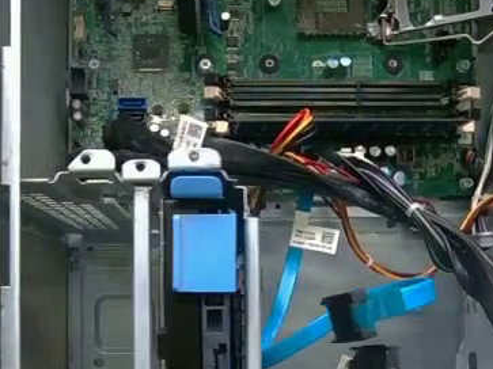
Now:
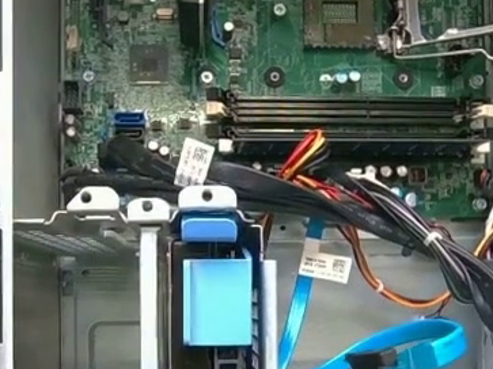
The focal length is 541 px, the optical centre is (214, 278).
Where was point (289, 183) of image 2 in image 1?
[278, 158]
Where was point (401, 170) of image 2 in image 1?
[389, 150]
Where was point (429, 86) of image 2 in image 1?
[418, 70]
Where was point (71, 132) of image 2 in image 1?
[77, 116]
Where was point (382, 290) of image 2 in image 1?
[371, 265]
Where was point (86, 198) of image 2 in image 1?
[85, 160]
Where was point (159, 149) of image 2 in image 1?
[160, 132]
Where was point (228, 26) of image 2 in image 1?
[225, 16]
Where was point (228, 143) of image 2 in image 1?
[225, 124]
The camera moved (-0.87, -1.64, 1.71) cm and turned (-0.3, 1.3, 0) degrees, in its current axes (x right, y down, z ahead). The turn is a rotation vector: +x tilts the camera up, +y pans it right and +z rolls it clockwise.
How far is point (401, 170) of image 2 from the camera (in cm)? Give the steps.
In image 1: (389, 150)
Lens distortion: small
Corrected for the turn = (389, 150) rotated by (0.3, -1.3, 0) degrees = (376, 148)
Disparity in x = 376 − 401 = -25 px
Pixels from centre = 376 − 214 = 162 px
Depth = (focal length × move right − pixels from centre × move ahead) / disparity = (541 × (-0.87) − 162 × 1.71) / (-25) = (-470.67 − 277.02) / (-25) = -747.69 / (-25) = 29.9 cm
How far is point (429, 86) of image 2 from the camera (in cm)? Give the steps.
In image 1: (418, 70)
Lens distortion: small
Corrected for the turn = (418, 70) rotated by (0.3, -1.3, 0) degrees = (404, 68)
Disparity in x = 404 − 429 = -25 px
Pixels from centre = 404 − 214 = 190 px
Depth = (focal length × move right − pixels from centre × move ahead) / disparity = (541 × (-0.87) − 190 × 1.71) / (-25) = (-470.67 − 324.9) / (-25) = -795.57 / (-25) = 31.8 cm
